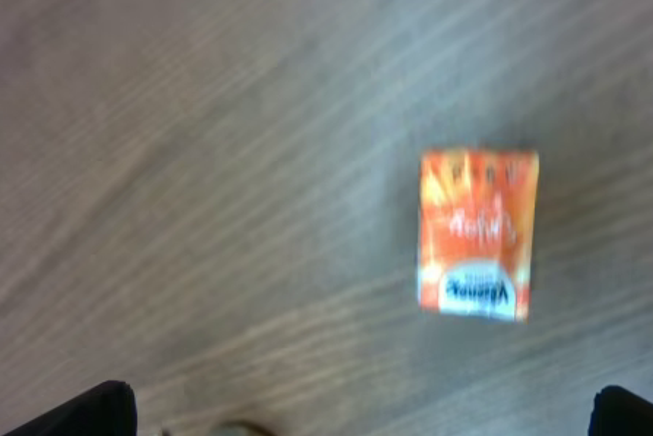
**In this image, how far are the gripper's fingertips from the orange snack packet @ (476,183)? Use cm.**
13.3 centimeters

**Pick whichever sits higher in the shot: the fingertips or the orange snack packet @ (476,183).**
the orange snack packet @ (476,183)

